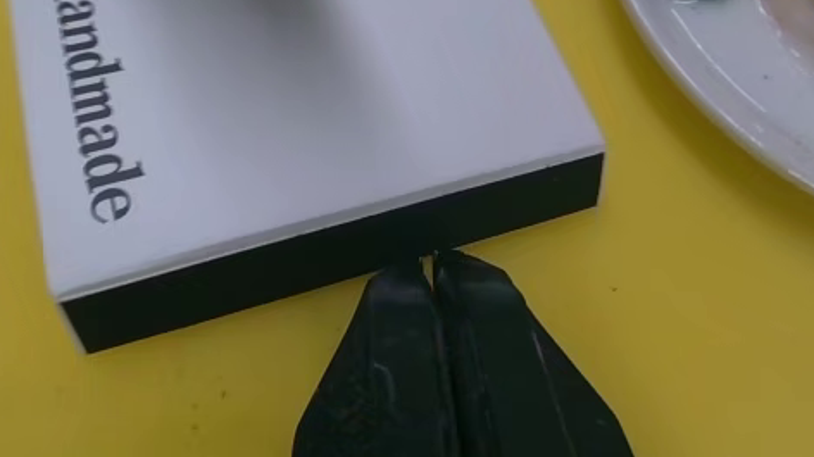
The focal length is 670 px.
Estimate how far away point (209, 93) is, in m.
0.102
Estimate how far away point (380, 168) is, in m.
0.099
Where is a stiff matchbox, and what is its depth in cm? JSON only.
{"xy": [283, 97], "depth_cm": 10.2}
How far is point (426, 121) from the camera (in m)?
0.103
